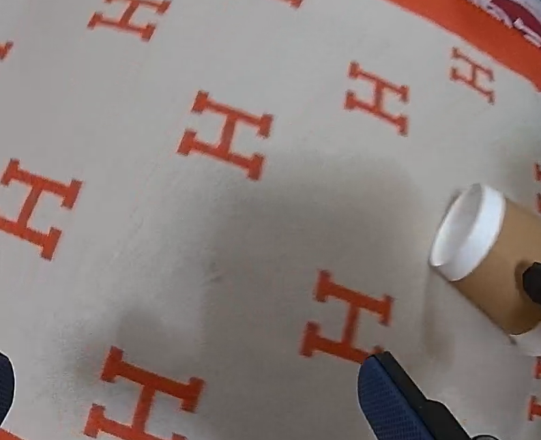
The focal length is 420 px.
1. Not the pixel distance, the real one: how far is the spot at (211, 39) from the spot at (342, 243) (cm)?
14.9 centimeters.
2. Estimate depth: the spot at (300, 92). I need it in cm.
25.0 centimeters.
3. is the spot at (211, 39) closer than 50 centimeters to the camera
(Y/N)
Y.
4. What's the depth of the spot at (202, 325) in this frame (cm)?
18.8 centimeters.
5. Checking: how far is the spot at (3, 13) from the spot at (300, 92) (cm)?
21.2 centimeters.
6. As seen in the photo, which lies farther from the camera: the spot at (3, 13) or the spot at (494, 260)?
The spot at (3, 13).
7. how far away is the spot at (342, 243) from the camera in this shot
I need it in cm.
22.1 centimeters.
